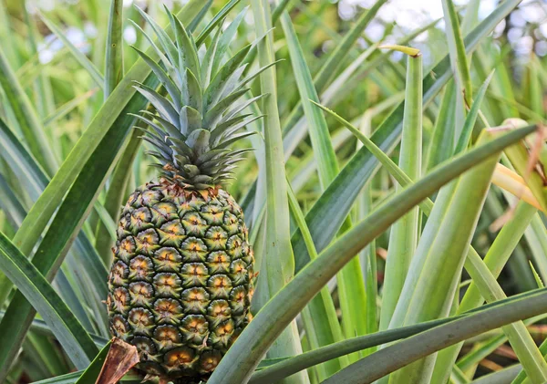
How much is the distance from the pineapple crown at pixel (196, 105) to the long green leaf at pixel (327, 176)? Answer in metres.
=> The distance of the pineapple crown at pixel (196, 105) from the long green leaf at pixel (327, 176) is about 0.170 m.
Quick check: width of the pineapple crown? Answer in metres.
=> The pineapple crown has a width of 0.124 m.
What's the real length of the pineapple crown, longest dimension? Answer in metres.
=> The maximum extent of the pineapple crown is roughly 0.174 m.
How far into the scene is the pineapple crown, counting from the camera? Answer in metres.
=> From where the picture was taken, the pineapple crown is about 0.711 m away.
